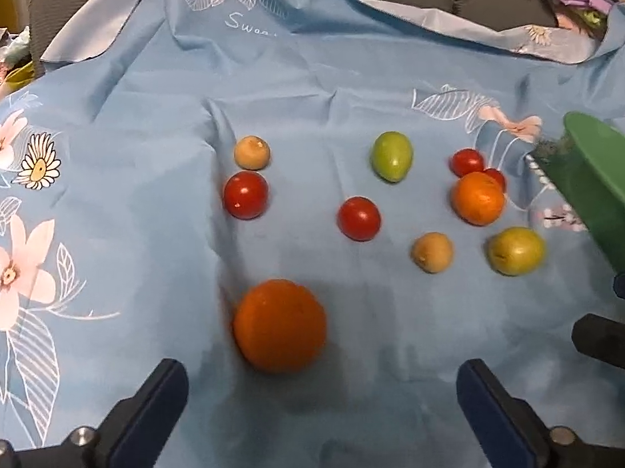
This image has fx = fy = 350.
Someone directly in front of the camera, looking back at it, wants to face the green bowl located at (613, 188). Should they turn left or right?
left

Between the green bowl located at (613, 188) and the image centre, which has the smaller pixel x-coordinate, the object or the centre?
the centre

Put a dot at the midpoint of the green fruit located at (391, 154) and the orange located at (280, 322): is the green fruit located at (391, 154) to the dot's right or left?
right

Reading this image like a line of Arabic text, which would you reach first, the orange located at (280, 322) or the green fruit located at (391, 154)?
the green fruit

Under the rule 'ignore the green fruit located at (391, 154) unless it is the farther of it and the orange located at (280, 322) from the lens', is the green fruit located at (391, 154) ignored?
no

